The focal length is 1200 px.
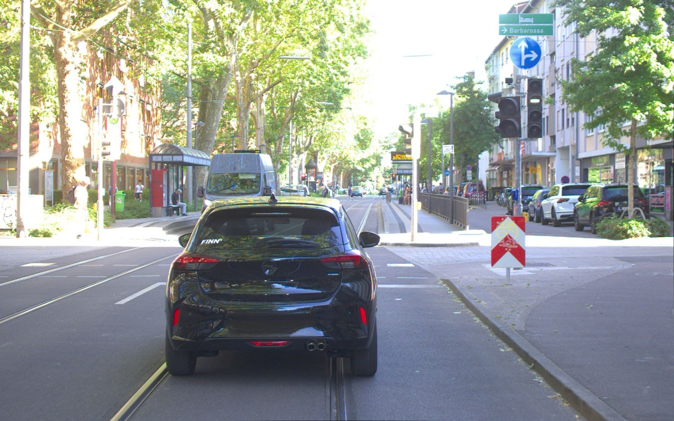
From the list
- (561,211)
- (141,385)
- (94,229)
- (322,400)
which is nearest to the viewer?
(322,400)

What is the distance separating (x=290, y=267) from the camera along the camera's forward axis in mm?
9062

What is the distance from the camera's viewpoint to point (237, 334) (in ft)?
28.9

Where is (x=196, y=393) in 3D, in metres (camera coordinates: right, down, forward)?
(-1.04, 1.40, 9.04)

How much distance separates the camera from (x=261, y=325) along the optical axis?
352 inches

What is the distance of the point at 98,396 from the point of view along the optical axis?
28.8 ft

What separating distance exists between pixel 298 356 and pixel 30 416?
204cm

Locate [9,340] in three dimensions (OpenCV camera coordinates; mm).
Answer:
(-3203, 1319, 11849)

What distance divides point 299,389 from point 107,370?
71.6 inches

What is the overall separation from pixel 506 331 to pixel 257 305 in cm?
428

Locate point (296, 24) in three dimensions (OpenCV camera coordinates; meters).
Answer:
(-2.35, -10.96, 73.07)

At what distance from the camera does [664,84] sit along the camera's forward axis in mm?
35681

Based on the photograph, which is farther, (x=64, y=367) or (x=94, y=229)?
(x=94, y=229)

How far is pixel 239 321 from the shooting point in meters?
8.97

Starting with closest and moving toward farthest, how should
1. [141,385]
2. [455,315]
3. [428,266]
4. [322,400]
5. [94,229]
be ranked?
1. [322,400]
2. [141,385]
3. [455,315]
4. [428,266]
5. [94,229]

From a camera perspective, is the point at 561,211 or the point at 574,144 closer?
the point at 561,211

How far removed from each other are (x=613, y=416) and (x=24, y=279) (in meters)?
13.9

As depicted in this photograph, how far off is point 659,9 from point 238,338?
29.1 m

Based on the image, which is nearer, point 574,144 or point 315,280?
point 315,280

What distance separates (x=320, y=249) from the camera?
9.20 m

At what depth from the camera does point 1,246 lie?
2998cm

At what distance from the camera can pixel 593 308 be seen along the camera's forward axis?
14515 mm

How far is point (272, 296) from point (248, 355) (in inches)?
18.7
